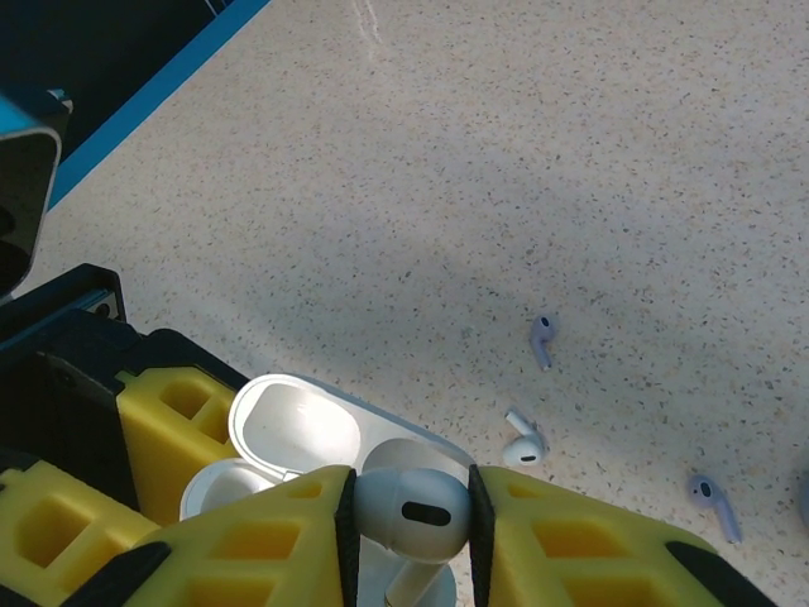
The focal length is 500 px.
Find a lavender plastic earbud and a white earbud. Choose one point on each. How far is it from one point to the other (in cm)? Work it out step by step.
Lavender plastic earbud: pixel (544, 331), depth ≈ 29.5 cm
White earbud: pixel (526, 452), depth ≈ 26.5 cm
Difference across the image ≈ 6.6 cm
Depth difference = 29.5 - 26.5 = 3.0 cm
Distance = √(difference across the image² + depth difference²) = √(6.6² + 3.0²) = 7.2 cm
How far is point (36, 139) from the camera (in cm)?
7.9
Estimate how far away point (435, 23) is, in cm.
48.0
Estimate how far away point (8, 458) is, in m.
0.093
